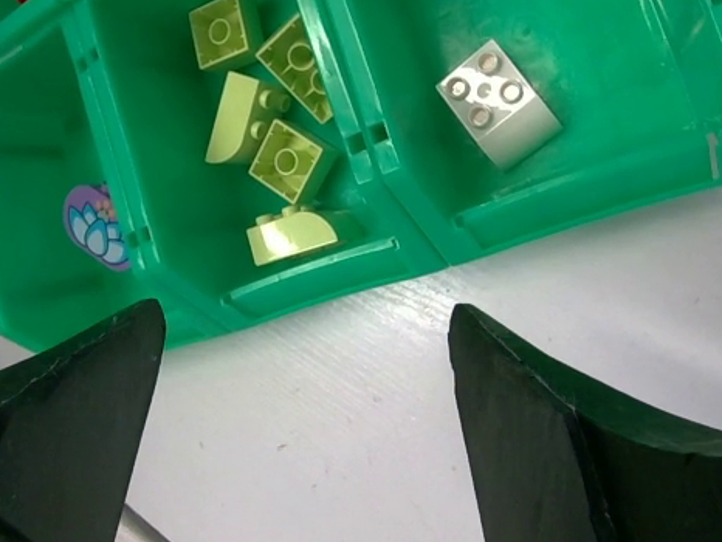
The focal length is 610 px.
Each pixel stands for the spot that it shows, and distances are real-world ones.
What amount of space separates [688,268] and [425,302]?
0.116 metres

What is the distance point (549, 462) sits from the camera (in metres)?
0.085

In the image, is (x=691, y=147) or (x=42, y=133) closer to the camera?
(x=691, y=147)

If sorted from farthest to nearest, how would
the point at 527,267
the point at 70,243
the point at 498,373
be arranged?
the point at 70,243
the point at 527,267
the point at 498,373

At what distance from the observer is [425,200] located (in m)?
0.233

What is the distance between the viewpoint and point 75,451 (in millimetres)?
100

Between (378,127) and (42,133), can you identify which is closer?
(378,127)

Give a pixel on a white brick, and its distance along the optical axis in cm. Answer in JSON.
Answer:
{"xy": [499, 104], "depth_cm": 25.9}

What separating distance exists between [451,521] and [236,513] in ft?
0.443

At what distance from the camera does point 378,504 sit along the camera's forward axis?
13.09 inches

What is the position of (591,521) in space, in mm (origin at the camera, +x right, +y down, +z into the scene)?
(26, 29, 72)

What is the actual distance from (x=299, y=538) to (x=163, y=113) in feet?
0.815

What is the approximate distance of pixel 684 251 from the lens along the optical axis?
26.1 cm

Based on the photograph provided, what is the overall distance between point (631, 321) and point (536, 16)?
140mm

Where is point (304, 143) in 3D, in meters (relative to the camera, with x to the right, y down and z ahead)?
(-0.029, -0.064, 0.303)

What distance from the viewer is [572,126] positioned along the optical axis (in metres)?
0.268

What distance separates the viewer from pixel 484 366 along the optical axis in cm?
12.0

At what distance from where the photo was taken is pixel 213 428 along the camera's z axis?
0.372 m
